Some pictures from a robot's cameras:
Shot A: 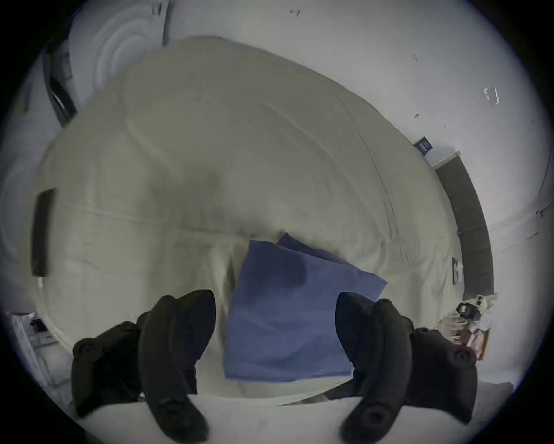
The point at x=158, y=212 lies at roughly 17.5 cm from the camera.
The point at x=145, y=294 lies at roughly 13.8 cm from the camera.
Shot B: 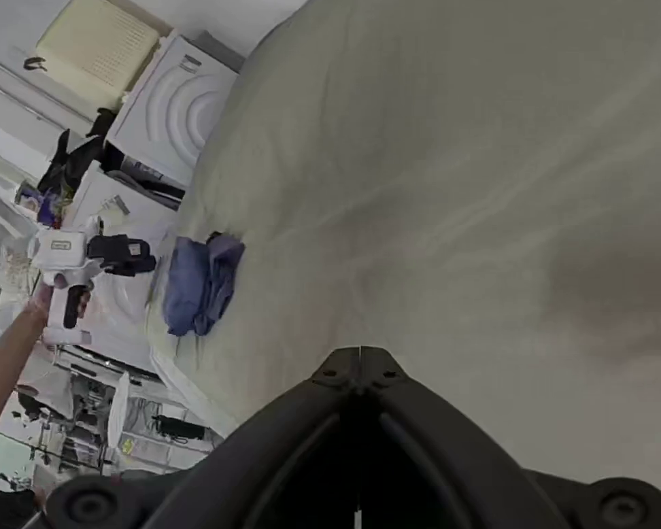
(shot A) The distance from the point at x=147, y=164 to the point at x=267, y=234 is 20.8 cm.
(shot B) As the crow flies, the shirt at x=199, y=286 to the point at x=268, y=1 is 116.9 cm.
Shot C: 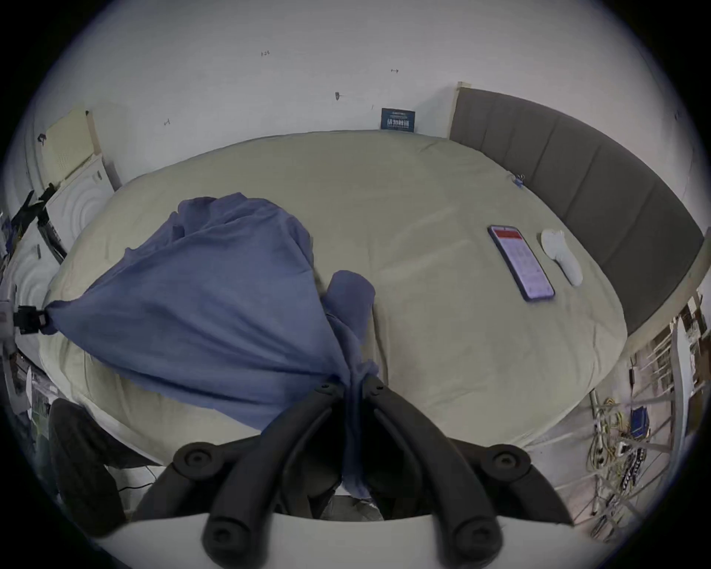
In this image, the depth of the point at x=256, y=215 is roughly 28.1 cm.
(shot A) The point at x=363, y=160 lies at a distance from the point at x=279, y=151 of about 25.1 cm.
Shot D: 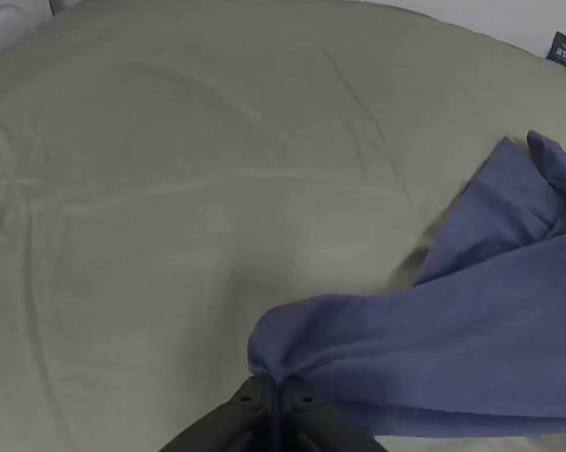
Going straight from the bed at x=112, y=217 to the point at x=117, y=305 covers 8.4 cm.
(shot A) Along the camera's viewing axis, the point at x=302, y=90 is 40.8 cm out.
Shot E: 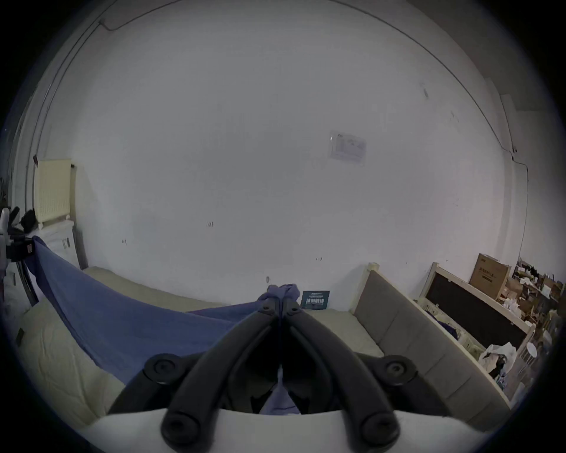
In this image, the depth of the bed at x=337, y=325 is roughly 81.0 cm.
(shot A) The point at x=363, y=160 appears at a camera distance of 37.7 cm.
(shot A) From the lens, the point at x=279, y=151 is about 27.2 cm away.
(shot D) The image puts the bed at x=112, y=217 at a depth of 25.7 cm.
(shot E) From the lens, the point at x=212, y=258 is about 85.2 cm away.
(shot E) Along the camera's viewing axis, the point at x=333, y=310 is 96.6 cm out.
